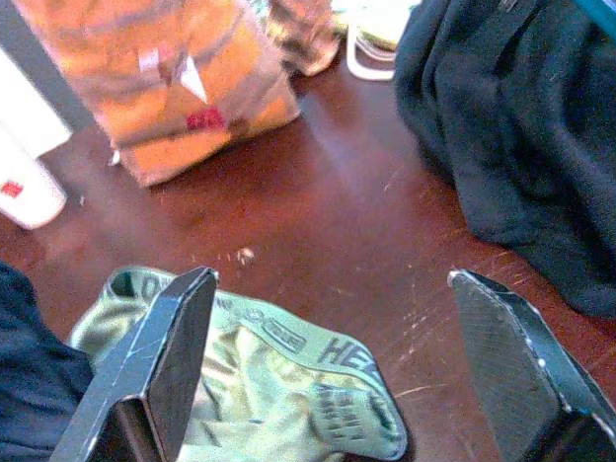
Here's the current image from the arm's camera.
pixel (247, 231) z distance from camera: 368 millimetres
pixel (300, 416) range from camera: 207 millimetres
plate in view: no
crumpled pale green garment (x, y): (279, 386)
